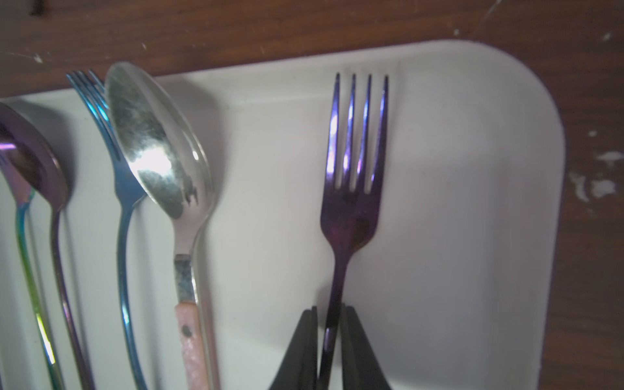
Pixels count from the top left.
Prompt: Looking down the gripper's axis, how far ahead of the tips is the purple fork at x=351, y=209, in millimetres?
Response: Roughly 14 mm ahead of the tips.

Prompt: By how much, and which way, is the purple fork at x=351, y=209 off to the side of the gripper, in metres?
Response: 0.012 m to the right to line up with the purple fork at x=351, y=209.

